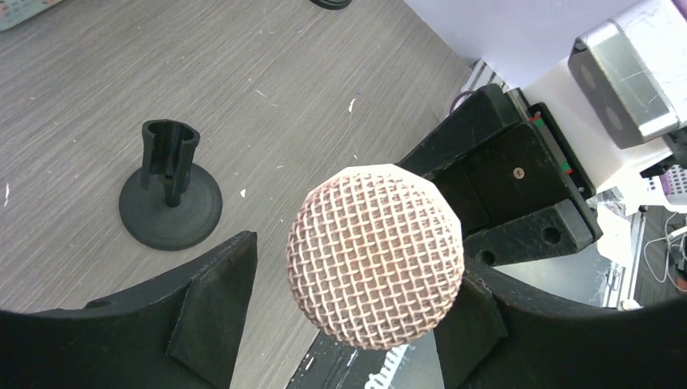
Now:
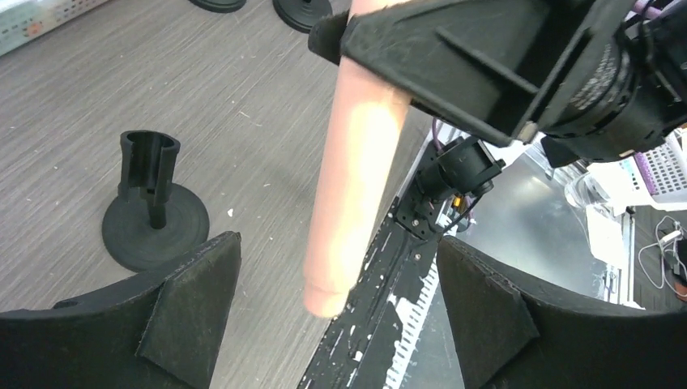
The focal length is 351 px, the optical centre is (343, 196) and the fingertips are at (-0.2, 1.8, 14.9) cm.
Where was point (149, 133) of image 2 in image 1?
[169, 123]
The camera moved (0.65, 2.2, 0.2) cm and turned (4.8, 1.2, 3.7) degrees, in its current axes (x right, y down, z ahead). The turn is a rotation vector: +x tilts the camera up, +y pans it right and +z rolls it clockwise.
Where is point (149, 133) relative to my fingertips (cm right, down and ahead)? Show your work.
Same point in image 1: (169, 123)
Lens distortion: small
Corrected for the turn = (169, 123) rotated by (-4.8, -1.2, -3.7) degrees = (159, 164)
Parallax in y = 164 − 133 = 31 px
Pixels from centre = 164 − 196 = -32 px
Depth = (focal length × move down − pixels from centre × move ahead) ÷ parallax = (351 × 2.2 − (-32) × 0.2) ÷ 31 = (772.2 − (-6.4)) ÷ 31 = 778.6 ÷ 31 = 25.1 cm
Right of the camera ≈ -14.0 cm
Down from the camera ≈ -4.6 cm
Offset = (right, down, depth) − fingertips = (-14.0, -4.6, 25.1) − (-0.2, 1.8, 14.9) = (-13.8, -6.4, 10.2) cm
Between the fingers? no
